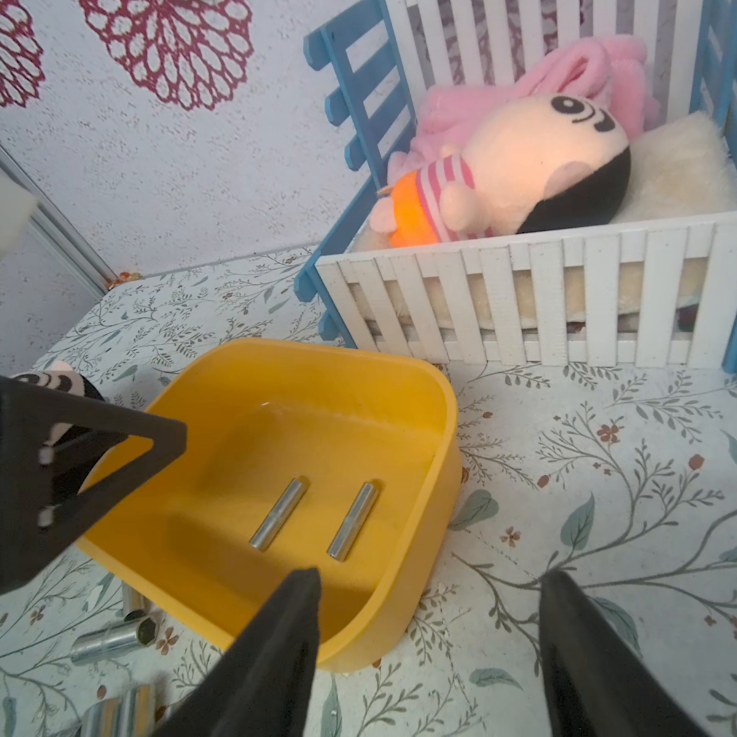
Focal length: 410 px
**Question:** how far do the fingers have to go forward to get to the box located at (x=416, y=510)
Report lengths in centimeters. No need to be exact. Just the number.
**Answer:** 8

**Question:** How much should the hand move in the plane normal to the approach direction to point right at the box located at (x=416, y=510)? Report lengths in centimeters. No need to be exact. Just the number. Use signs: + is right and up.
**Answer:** -1, -6

